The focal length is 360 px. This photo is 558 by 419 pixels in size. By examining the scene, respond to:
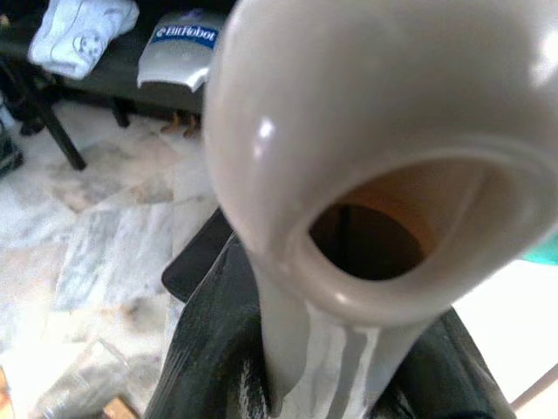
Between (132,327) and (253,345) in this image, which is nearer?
(253,345)

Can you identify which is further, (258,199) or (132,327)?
(132,327)

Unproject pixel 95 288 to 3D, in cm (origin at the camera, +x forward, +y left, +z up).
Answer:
(91.1, 48.0, -21.0)

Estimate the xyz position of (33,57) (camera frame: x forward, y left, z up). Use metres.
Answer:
(0.739, 0.517, 0.311)

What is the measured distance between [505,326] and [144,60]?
0.99m

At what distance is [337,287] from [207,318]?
0.082 ft

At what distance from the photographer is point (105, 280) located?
922 mm

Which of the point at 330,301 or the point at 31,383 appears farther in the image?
the point at 31,383

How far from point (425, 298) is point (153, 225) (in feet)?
3.44

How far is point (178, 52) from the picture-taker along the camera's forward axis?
0.70 meters

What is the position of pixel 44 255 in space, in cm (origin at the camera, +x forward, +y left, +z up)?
(97.4, 65.3, -13.3)

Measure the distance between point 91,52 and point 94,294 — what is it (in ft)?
1.88

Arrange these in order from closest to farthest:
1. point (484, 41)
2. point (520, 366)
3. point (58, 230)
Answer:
point (484, 41)
point (520, 366)
point (58, 230)

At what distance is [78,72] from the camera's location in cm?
74.0

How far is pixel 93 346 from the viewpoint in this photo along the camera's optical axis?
82.0cm

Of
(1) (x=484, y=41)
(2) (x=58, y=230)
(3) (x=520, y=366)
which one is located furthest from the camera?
(2) (x=58, y=230)

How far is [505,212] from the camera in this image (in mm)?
63

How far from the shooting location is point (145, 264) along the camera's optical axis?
951mm

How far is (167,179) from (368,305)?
1168mm

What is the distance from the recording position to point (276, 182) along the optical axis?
2.46 inches

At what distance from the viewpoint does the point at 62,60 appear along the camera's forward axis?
2.379ft

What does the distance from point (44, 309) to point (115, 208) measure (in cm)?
33.0

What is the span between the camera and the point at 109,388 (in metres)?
0.77
